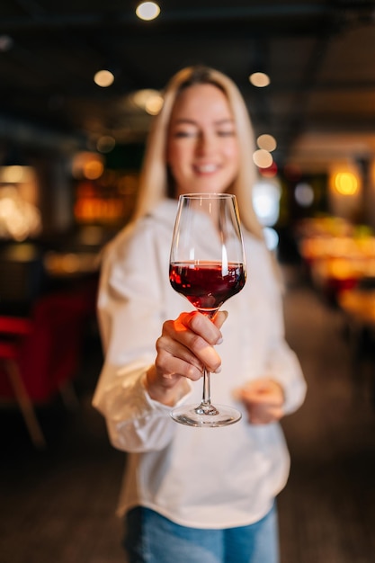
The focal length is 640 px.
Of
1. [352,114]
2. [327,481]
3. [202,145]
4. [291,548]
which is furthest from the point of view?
[352,114]

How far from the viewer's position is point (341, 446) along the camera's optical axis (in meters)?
4.47

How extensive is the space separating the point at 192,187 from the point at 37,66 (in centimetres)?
692

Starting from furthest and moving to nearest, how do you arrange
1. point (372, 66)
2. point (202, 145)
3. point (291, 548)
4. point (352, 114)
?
point (352, 114)
point (372, 66)
point (291, 548)
point (202, 145)

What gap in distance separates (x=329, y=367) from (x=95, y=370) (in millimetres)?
2394

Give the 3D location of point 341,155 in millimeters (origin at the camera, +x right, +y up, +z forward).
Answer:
(4338, 3564, 18031)

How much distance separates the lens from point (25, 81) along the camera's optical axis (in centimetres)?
868

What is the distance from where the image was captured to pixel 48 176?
50.6 ft

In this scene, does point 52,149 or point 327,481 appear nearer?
point 327,481

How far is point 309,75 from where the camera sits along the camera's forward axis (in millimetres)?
7766

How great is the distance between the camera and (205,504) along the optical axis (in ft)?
4.24

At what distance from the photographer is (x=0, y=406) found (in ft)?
16.9

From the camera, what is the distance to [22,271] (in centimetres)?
590

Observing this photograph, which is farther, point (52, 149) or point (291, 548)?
point (52, 149)

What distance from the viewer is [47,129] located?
13.4 meters

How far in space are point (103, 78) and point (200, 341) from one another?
5.98 m

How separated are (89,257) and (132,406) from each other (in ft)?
25.8

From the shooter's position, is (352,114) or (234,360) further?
(352,114)

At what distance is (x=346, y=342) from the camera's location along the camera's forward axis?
7891 mm

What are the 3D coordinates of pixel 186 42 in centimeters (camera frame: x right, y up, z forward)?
(-1, 231, 618)

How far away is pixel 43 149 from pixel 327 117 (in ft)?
20.2

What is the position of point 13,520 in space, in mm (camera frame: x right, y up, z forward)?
(-945, -1293, 3463)

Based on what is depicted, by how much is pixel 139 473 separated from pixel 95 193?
54.2 ft
